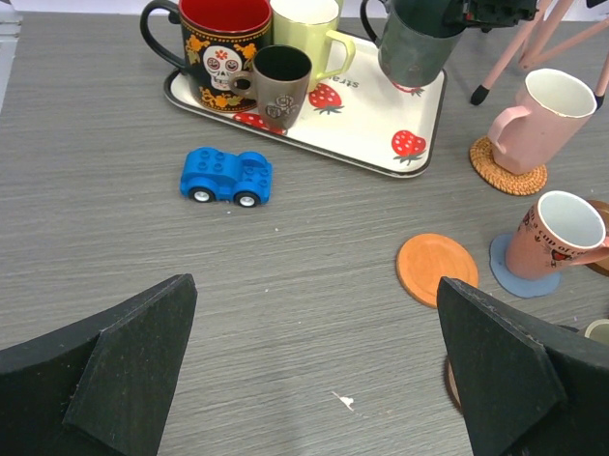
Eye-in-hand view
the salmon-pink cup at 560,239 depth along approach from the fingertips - 16.1cm
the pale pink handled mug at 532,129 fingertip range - 42.7cm
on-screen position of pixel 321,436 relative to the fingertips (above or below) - Below
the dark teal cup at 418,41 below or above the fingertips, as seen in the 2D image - Above
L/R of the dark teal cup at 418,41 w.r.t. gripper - Right
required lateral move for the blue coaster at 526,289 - Right
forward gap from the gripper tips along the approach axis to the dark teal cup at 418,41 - 37.8cm
